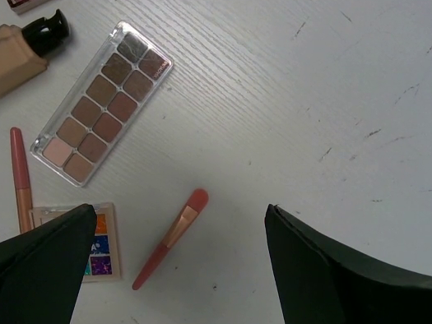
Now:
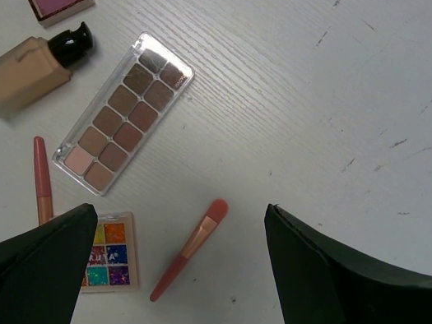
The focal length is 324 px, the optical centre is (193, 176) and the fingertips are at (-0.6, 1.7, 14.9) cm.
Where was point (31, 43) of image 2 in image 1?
[4, 31]
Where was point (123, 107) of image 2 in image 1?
[102, 97]
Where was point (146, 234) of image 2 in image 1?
[127, 224]
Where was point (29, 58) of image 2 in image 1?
[2, 47]
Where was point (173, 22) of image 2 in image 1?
[151, 10]
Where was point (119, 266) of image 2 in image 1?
[101, 256]
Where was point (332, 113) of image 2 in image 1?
[310, 103]
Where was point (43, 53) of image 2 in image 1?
[17, 41]
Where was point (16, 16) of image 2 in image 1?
out of view
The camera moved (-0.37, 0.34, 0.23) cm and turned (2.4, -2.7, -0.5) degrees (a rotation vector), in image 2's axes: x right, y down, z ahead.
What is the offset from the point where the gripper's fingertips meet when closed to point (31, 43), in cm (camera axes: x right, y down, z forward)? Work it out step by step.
In image 1: (4, 31)
Lens distortion: small
With the camera's turn undone = (4, 31) rotated by (-2.4, 2.7, 0.5) degrees = (28, 49)
Shift in y = 49 - 43 = 6 px, too small to triangulate
Depth ≈ 23.3 cm
Right of the camera ≈ -11.8 cm
Down from the camera ≈ -9.7 cm
Offset = (right, down, depth) - fingertips = (-11.8, -9.7, 23.3) - (-0.6, 1.7, 14.9) = (-11.2, -11.4, 8.4) cm
Between the fingers? no
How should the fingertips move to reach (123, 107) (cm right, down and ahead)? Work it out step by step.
In image 1: (102, 97)
Lens distortion: small
With the camera's turn undone = (102, 97) rotated by (-2.4, 2.7, 0.5) degrees = (120, 111)
Shift in y = 111 - 107 = 4 px, too small to triangulate
Depth ≈ 26.5 cm
Right of the camera = (x - centre x) * depth / focal length = (123 - 193) * 26.5 / 324 = -5.7 cm
Down from the camera = (y - centre y) * depth / focal length = (107 - 176) * 26.5 / 324 = -5.6 cm
Offset = (right, down, depth) - fingertips = (-5.7, -5.6, 26.5) - (-0.6, 1.7, 14.9) = (-5.1, -7.3, 11.6) cm
Between the fingers? no
